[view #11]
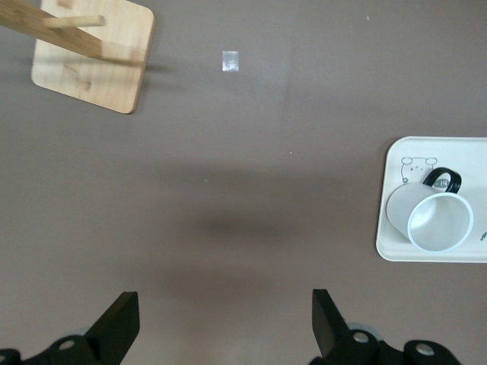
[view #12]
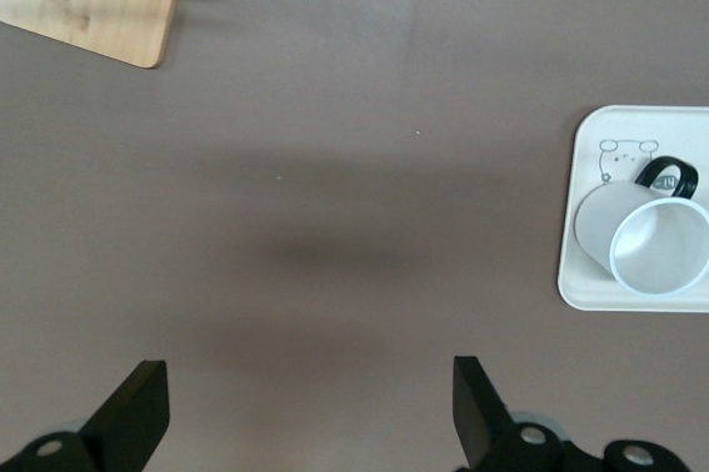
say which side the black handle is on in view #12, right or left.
right
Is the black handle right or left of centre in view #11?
right
